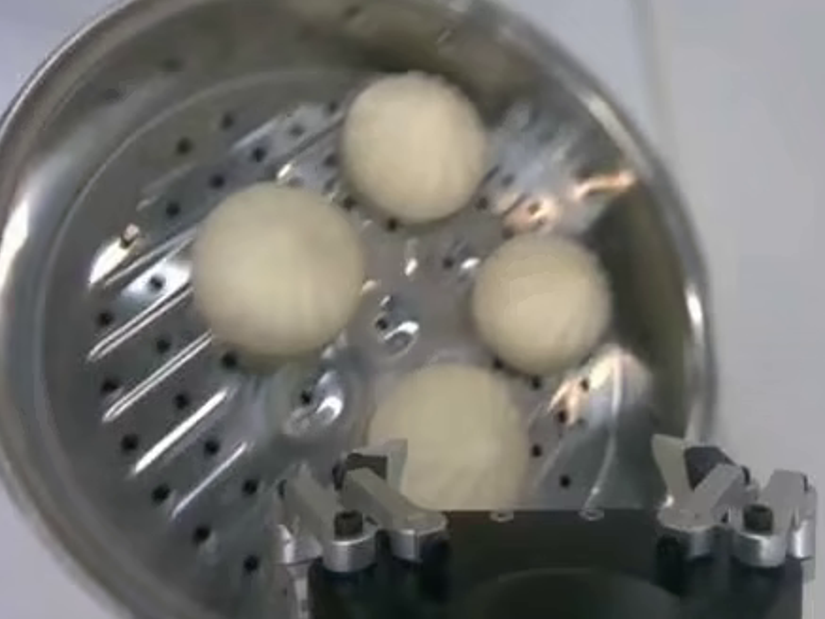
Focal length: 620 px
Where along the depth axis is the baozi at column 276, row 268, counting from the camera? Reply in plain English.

The baozi at column 276, row 268 is at a depth of 250 millimetres.

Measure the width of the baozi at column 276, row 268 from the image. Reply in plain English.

The estimated width of the baozi at column 276, row 268 is 69 millimetres.

